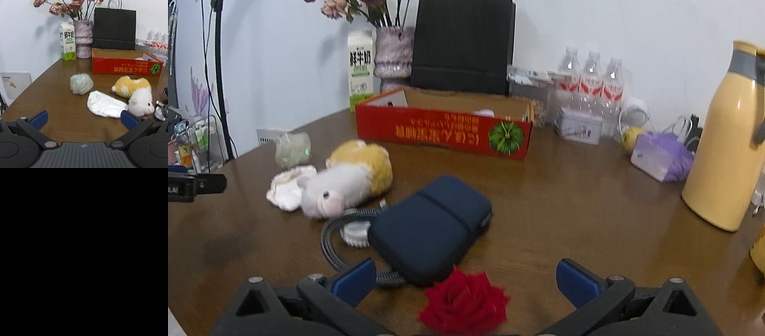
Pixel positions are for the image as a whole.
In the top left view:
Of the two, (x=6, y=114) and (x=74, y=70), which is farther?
(x=74, y=70)

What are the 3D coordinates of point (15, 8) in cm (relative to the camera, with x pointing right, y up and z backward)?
(-59.1, 64.5, -68.7)

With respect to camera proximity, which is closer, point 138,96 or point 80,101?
point 138,96

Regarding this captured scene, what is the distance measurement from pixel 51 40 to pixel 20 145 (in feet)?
2.81

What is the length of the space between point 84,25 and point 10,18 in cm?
70.7

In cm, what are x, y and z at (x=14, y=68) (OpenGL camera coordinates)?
(-66.8, 15.1, -95.0)

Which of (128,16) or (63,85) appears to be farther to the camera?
(128,16)

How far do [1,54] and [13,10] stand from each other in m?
0.46

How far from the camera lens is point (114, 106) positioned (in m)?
0.26

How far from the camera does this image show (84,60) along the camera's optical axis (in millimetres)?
659

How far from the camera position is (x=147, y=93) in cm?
24.1

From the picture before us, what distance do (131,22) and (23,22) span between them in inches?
31.96

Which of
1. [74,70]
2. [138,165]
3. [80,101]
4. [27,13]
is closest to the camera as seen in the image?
[138,165]

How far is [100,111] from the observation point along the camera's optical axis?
0.25m

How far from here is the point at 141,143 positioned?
0.06 meters

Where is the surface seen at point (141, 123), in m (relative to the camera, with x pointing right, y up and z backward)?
(0.048, -0.033, -0.082)

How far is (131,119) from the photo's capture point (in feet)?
0.36

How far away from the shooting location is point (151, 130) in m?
0.08

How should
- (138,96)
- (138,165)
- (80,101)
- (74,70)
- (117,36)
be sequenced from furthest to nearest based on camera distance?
(117,36) > (74,70) > (80,101) > (138,96) > (138,165)

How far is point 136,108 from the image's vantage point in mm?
224

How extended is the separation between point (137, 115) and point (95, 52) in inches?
19.53

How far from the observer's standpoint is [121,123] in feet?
0.75

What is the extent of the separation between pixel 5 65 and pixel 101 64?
1009 mm
